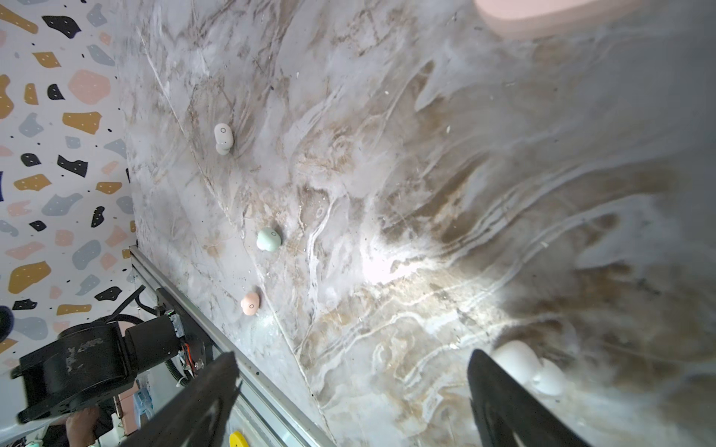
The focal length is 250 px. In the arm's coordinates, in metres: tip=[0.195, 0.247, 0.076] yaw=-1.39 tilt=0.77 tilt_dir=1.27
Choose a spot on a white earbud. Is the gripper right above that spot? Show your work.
White earbud: at (222, 131)
Spot straight below the gripper: (420, 304)
Gap right in the picture ≈ -0.189 m
Gap up in the picture ≈ 0.108 m
Picture right, in the arm's axes = (cos(yaw), sin(yaw)) = (cos(-1.39), sin(-1.39)) = (0.180, -0.984)
Picture up, in the arm's axes = (-sin(yaw), cos(yaw)) = (0.984, 0.180)
Move = gap right × picture right + gap up × picture up = -0.189 × (0.180, -0.984) + 0.108 × (0.984, 0.180) = (0.072, 0.205) m
Goal = tip + move = (0.195, 0.247) + (0.072, 0.205) = (0.267, 0.452) m
Length of the move = √(0.072² + 0.205²) = 0.217 m
Lined up (within 0.02 m)? 0.217 ≥ 0.02, so no
